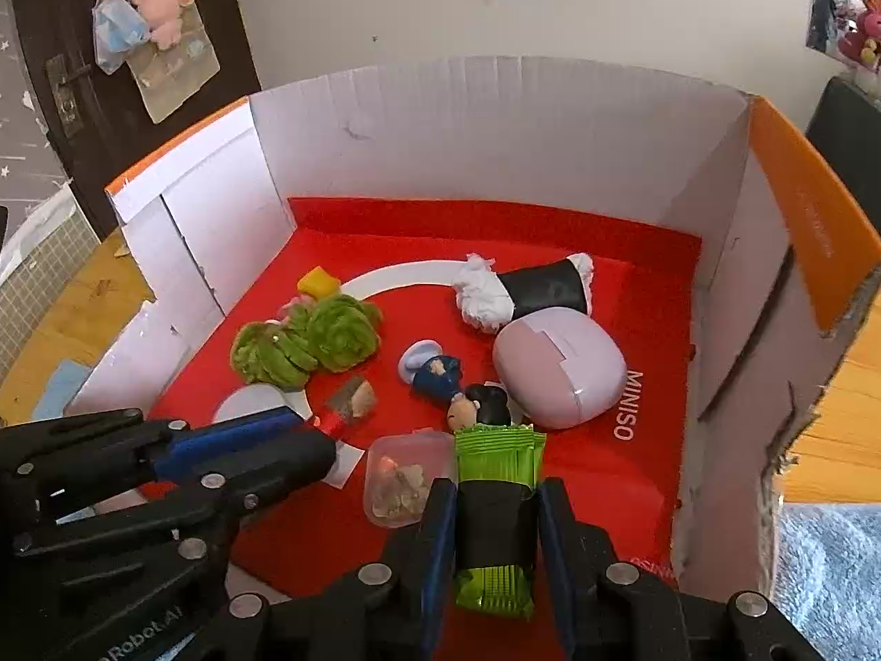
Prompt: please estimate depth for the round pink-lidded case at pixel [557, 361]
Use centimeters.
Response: approx. 15.1 cm

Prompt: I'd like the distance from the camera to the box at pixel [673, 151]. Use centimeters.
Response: approx. 15.7 cm

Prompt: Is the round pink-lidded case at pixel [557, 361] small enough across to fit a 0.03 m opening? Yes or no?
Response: no

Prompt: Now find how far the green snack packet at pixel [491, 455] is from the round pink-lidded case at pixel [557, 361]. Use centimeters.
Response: approx. 4.5 cm

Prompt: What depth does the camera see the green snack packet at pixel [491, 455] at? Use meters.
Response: approx. 0.125 m

